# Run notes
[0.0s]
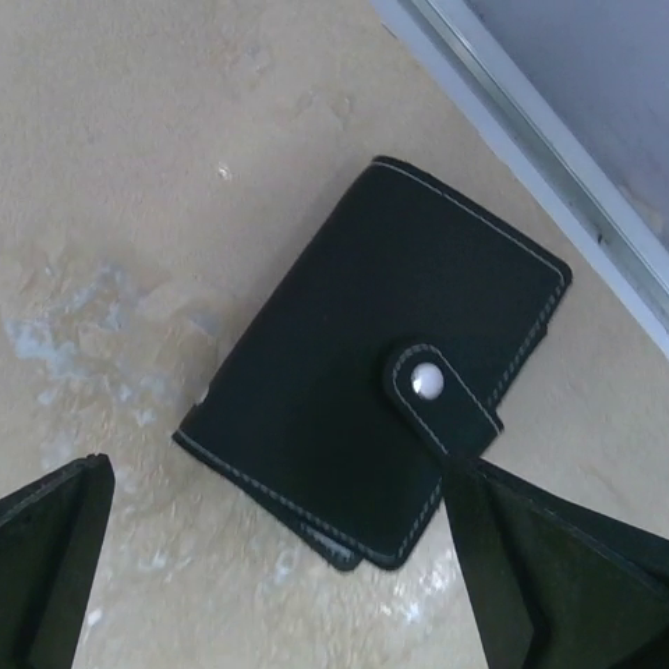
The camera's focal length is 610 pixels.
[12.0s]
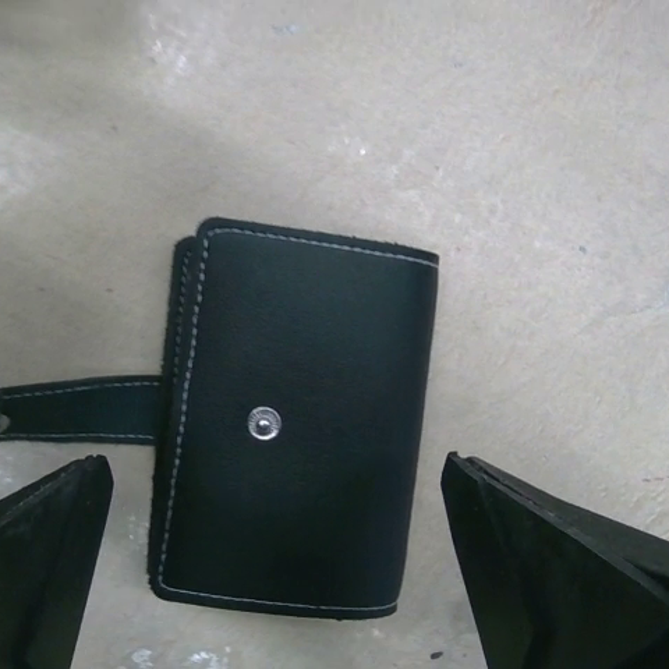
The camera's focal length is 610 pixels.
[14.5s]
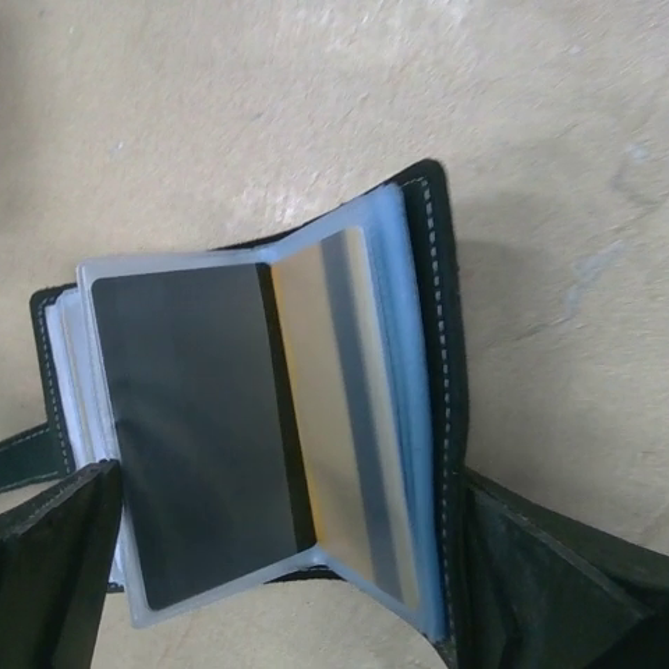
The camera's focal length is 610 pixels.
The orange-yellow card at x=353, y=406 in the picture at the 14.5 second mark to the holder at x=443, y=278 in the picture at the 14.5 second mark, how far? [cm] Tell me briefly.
Just about 3.6 cm.
